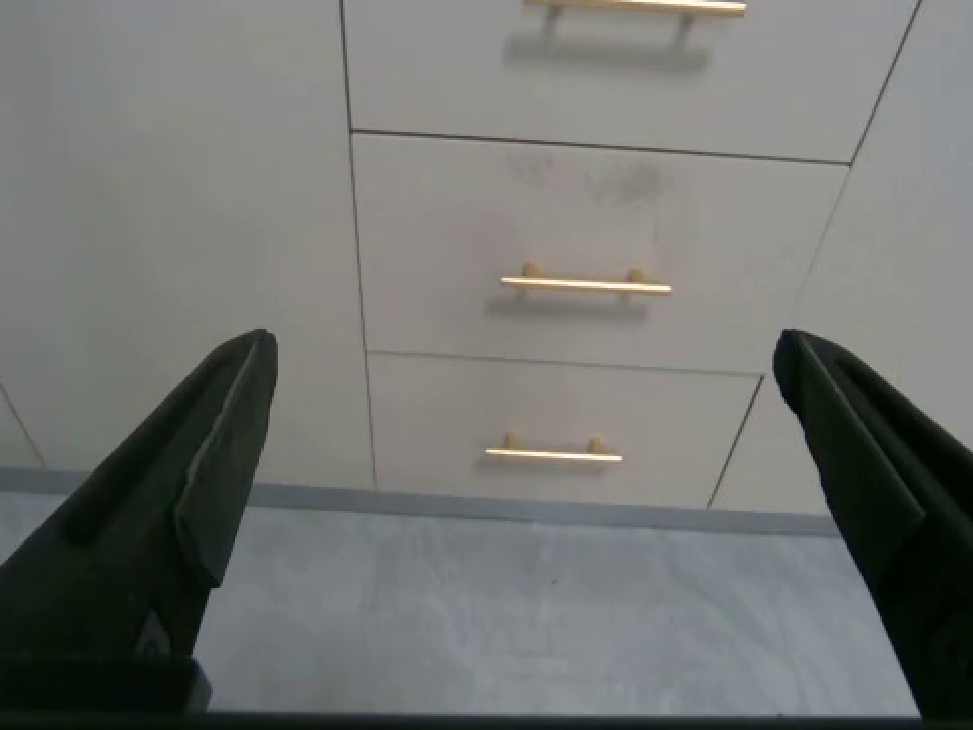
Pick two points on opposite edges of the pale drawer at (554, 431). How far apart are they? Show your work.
Actual size ≈ 42.6 cm
Opposite edges: (374, 421), (730, 442)
Size in the image = √((730 - 374)² + (442 - 421)²) = 357 px
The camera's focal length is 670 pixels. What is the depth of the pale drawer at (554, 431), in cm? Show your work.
Depth = focal length × actual size / size in the image = 670 × 42.6 / 357 = 79.9 cm
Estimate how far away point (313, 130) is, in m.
0.542
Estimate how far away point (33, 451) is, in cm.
82.8
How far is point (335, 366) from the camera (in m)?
0.713
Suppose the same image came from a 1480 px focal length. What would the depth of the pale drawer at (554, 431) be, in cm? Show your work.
Depth = focal length × actual size / size in the image = 1480 × 42.6 / 357 = 176.6 cm
